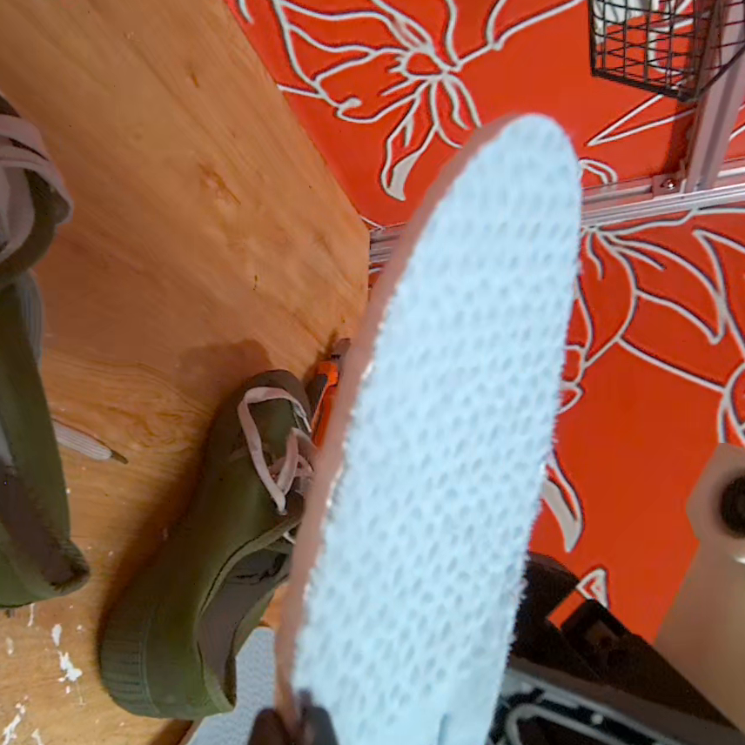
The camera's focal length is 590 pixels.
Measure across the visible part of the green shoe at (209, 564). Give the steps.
Physical span ≈ 24.5 cm
Endpoints: (148, 716), (287, 372)
Apparent span = √((287 - 148)² + (716 - 372)²) = 371 px
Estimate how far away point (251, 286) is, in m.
0.503
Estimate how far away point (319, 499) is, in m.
0.089
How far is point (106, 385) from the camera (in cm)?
33.8
